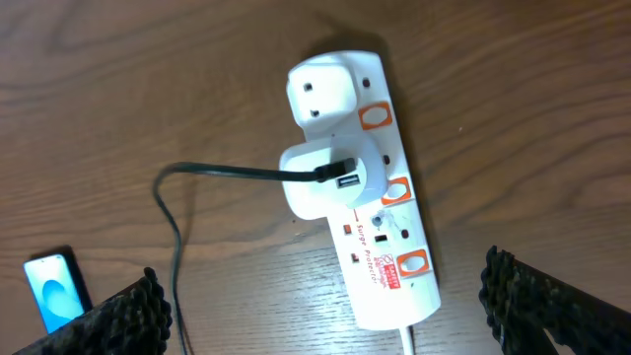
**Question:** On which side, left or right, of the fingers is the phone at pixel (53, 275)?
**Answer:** left

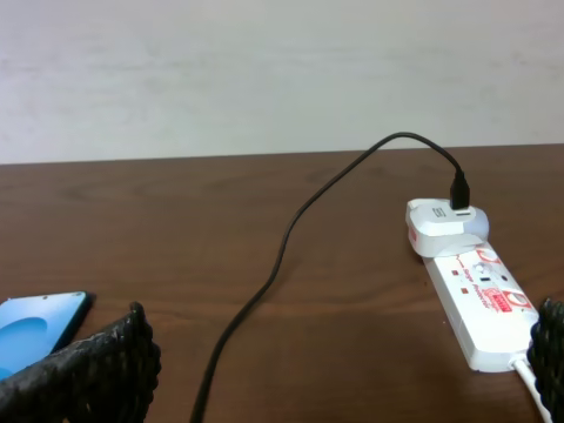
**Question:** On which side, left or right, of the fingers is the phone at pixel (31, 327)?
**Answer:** left

